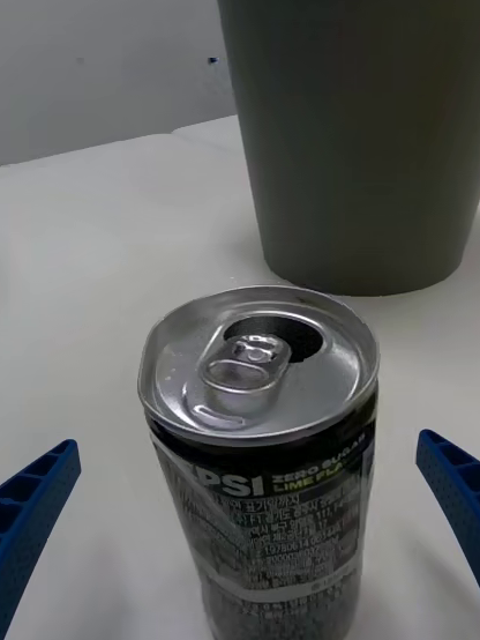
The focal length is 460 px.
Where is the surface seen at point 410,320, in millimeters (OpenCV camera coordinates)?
(105, 0, 279)

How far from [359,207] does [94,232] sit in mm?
280

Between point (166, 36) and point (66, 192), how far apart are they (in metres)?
0.42

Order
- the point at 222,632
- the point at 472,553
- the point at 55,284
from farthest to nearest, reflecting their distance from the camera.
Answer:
the point at 55,284, the point at 222,632, the point at 472,553

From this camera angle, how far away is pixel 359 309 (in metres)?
0.29

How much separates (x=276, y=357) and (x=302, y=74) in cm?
19.5

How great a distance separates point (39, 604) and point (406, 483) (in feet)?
0.46

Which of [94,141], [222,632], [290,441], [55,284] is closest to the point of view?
[290,441]

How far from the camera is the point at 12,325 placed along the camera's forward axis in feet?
1.01

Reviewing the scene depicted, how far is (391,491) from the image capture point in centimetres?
18.0

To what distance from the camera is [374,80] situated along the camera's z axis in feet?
0.74

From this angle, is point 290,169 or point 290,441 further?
point 290,169

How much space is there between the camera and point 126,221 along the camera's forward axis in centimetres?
47.0

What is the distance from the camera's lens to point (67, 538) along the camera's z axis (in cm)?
17.1

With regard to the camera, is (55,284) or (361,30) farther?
(55,284)

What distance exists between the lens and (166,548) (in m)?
0.17

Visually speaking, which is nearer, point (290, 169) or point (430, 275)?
point (290, 169)

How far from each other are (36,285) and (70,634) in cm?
27.1

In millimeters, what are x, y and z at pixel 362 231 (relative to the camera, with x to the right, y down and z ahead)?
(76, -55, 279)

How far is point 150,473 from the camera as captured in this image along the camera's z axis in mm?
196

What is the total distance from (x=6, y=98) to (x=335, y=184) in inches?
25.70

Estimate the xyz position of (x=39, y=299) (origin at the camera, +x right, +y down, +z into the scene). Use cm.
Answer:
(-14.9, -1.5, 33.8)

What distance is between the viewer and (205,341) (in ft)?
0.34
